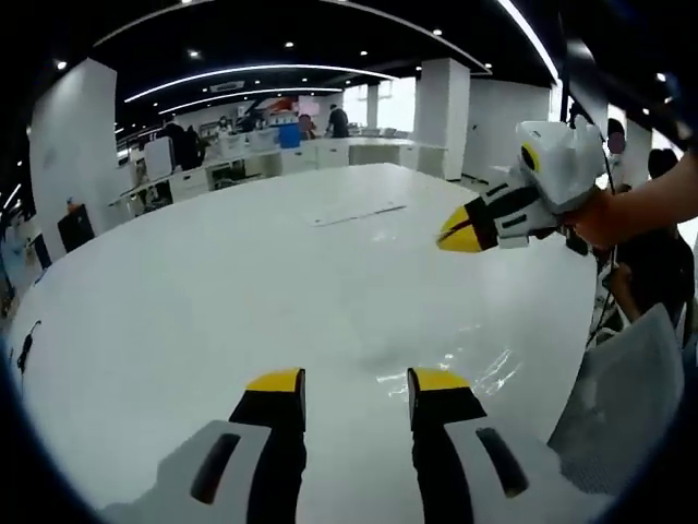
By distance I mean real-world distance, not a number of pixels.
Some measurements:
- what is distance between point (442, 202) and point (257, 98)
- 687.3 cm.
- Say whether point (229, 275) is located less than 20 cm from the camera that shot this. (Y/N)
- N.
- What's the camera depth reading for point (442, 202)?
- 72.0 cm.
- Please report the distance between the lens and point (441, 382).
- 8.5 cm.
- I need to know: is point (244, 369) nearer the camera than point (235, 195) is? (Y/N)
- Y.
